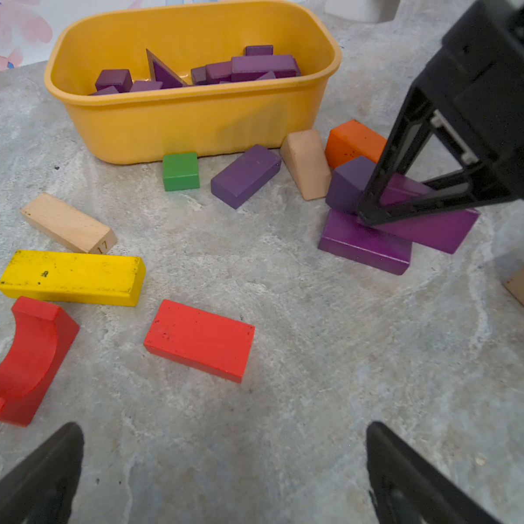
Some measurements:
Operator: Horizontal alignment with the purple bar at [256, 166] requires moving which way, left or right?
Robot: Right!
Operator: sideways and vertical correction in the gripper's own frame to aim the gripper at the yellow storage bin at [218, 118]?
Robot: Shift 6 mm to the left and 80 mm up.
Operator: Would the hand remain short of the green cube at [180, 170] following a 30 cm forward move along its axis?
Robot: No.
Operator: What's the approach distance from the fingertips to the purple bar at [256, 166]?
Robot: Looks like 194 mm.
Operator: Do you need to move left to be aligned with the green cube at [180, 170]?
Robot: Yes.
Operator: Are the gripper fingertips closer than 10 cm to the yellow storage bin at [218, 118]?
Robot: No.
